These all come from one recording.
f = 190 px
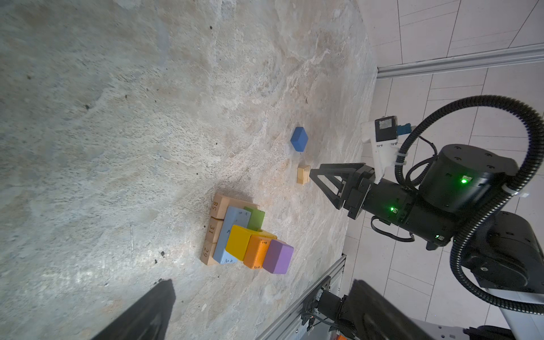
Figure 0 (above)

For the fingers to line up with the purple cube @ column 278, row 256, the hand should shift 18mm right.
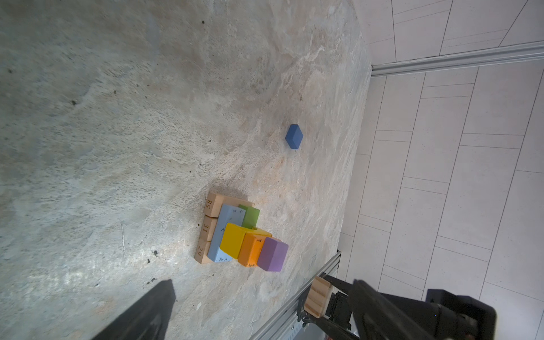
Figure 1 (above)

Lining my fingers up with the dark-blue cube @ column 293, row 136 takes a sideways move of 58mm right.
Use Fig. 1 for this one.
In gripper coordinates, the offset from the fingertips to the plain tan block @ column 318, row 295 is 52mm right, 75mm down and 48mm forward.
